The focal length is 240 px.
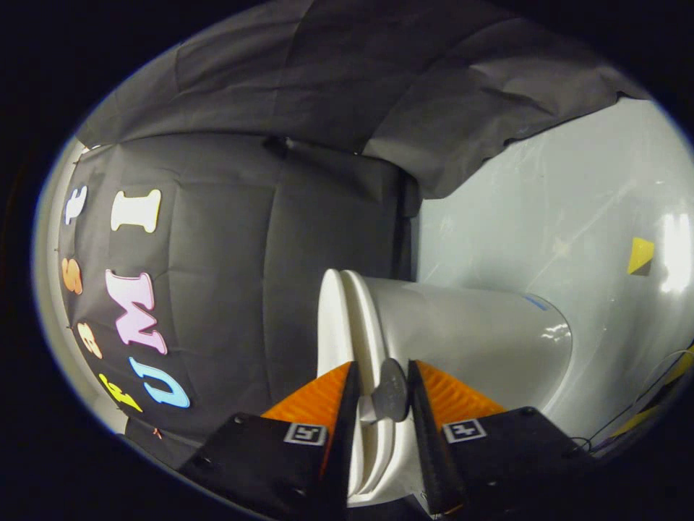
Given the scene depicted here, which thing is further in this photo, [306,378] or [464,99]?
[306,378]

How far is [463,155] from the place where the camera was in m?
0.508

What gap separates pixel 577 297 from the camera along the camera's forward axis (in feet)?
0.700

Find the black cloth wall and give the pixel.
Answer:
(238, 253)

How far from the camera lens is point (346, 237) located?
2.372ft

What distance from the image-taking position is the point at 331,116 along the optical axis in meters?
0.560

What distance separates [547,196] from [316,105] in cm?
60.9

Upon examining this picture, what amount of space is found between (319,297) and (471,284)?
0.439 meters

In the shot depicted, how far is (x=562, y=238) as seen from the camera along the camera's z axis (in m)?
0.255

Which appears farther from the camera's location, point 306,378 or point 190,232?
point 306,378

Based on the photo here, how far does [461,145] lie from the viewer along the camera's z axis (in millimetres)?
493

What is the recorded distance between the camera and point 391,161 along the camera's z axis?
703 millimetres

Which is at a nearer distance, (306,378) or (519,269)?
(519,269)

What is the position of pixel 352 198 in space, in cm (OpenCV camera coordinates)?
(1.3, -22.3, 72.3)

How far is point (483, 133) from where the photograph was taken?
16.33 inches

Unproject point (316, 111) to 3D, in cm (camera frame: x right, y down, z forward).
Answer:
(-10.7, -48.1, 54.3)

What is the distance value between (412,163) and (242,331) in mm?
800

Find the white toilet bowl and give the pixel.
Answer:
(484,340)

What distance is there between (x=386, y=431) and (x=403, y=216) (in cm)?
76.0
